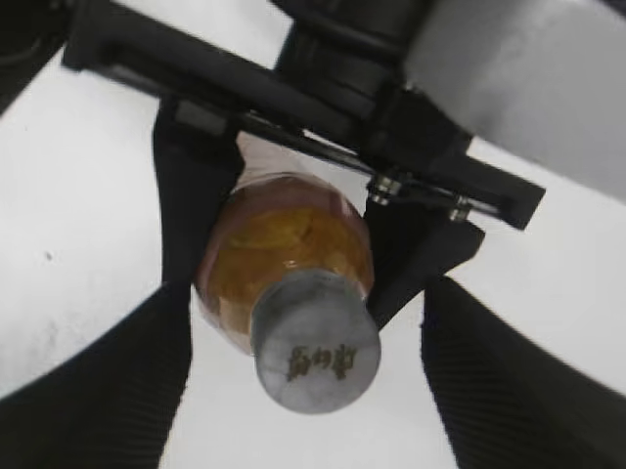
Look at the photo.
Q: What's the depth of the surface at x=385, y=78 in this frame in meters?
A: About 0.109 m.
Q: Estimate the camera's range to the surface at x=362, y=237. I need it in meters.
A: About 0.146 m.
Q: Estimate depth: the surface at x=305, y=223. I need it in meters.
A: About 0.133 m.
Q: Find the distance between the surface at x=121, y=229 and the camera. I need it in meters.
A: About 0.299 m.
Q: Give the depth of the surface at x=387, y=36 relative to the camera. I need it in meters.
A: About 0.105 m.
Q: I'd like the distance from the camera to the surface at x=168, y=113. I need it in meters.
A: About 0.122 m.
